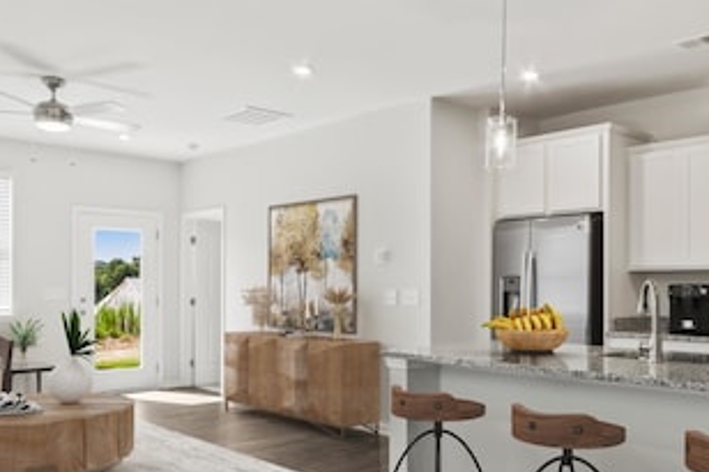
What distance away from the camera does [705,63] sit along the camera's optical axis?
15.6 ft

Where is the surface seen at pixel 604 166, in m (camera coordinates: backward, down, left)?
(-5.30, -0.51, -1.86)

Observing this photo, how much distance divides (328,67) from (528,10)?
1.60 metres

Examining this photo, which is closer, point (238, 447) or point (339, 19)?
point (339, 19)

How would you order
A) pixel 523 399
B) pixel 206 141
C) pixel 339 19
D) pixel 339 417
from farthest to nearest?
pixel 206 141 → pixel 339 417 → pixel 339 19 → pixel 523 399

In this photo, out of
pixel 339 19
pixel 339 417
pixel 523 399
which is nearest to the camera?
pixel 523 399

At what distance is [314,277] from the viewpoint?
6756 millimetres

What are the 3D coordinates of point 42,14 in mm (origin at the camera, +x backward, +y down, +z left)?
(-4112, -1203, 1692)

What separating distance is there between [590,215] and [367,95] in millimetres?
1955

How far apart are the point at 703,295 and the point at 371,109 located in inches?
118

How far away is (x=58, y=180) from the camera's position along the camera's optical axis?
798 cm

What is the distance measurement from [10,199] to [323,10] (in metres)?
5.08

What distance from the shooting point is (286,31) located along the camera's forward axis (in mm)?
4297

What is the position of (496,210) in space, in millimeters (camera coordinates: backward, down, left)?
(-6040, -208, -1197)

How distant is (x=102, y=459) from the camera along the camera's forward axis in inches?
177

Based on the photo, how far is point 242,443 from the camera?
224 inches

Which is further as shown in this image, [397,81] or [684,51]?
[397,81]

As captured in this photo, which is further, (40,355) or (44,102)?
(40,355)

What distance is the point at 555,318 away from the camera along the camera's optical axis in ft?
11.0

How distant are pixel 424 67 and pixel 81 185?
4719 millimetres

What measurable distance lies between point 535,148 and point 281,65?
2126 millimetres

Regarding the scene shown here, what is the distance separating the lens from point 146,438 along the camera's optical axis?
5841mm

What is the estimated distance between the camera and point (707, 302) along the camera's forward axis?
16.0 feet
